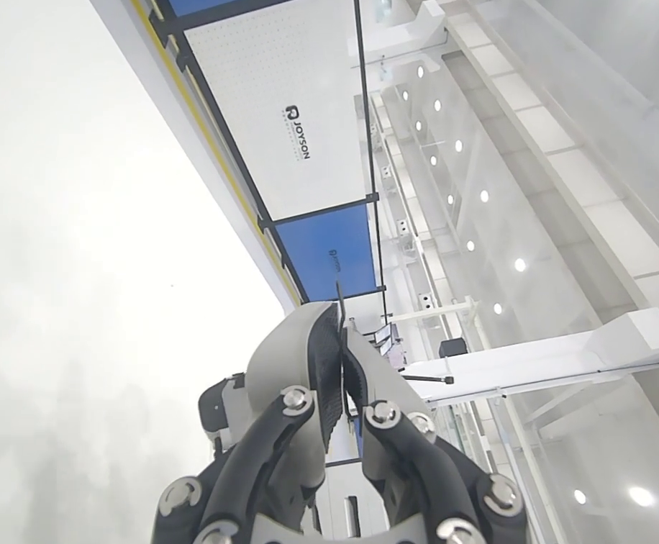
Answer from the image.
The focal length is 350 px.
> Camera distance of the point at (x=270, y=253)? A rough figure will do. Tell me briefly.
The point at (x=270, y=253) has a depth from the camera of 300 cm.
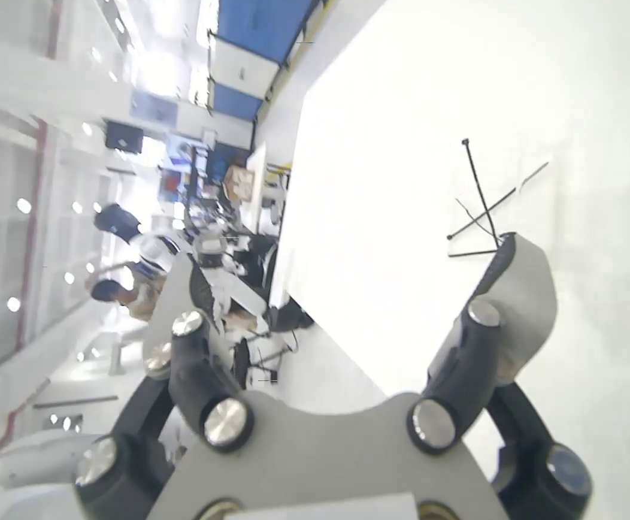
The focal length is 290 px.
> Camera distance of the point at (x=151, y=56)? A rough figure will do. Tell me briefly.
The point at (x=151, y=56) has a depth from the camera of 487 cm.
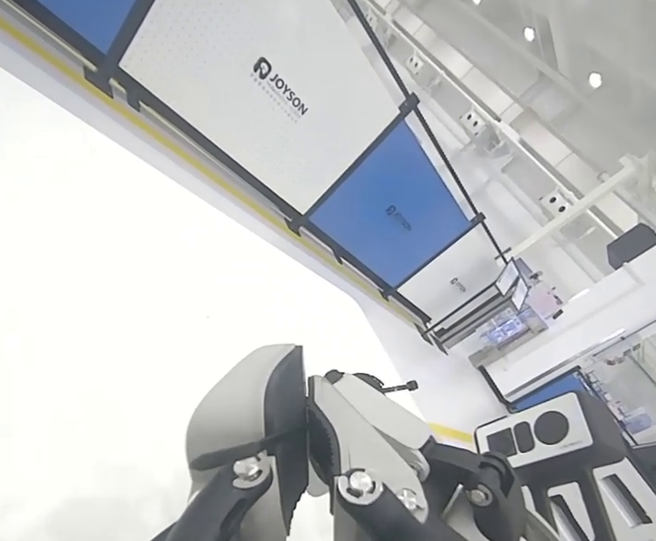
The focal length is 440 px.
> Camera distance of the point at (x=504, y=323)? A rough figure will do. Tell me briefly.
The point at (x=504, y=323) has a depth from the camera of 384 cm.
